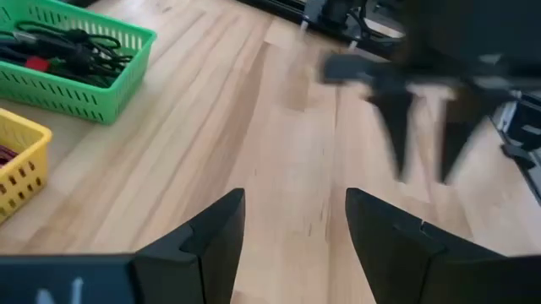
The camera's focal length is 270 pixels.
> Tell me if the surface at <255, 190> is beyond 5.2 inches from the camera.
yep
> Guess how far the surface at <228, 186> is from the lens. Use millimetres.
268
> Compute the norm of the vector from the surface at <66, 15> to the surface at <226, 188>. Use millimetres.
256
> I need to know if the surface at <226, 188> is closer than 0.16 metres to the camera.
nope
